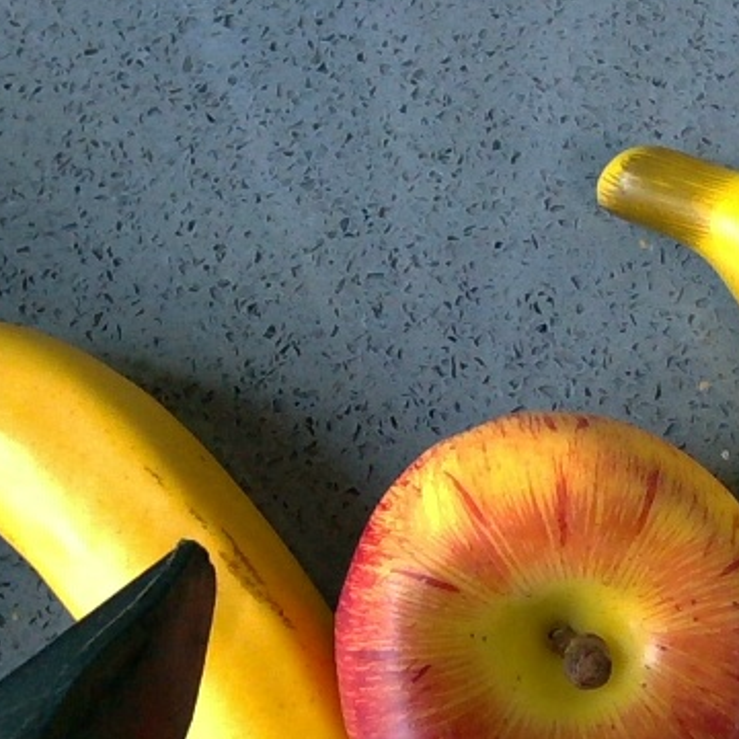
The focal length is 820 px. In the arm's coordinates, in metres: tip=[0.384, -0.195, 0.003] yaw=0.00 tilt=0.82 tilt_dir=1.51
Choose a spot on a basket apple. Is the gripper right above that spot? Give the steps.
Basket apple: at (567, 639)
Spot straight below the gripper: (518, 578)
Error right in the image ≈ 0.009 m
Error up in the image ≈ -0.009 m
Image right, in the arm's axes = (cos(yaw), sin(yaw)) = (cos(0.00), sin(0.00)) = (1.000, 0.000)
Image up, in the arm's axes = (-sin(yaw), cos(yaw)) = (0.000, 1.000)
Move = error right × image right + error up × image up = 0.009 × (1.000, 0.000) + (-0.009) × (0.000, 1.000) = (0.009, -0.009) m
Target = tip + move = (0.384, -0.195) + (0.009, -0.009) = (0.393, -0.204) m
Length of the move = √(0.009² + (-0.009)²) = 0.013 m
Lined up (within 0.02 m)? 0.013 < 0.02, so yes
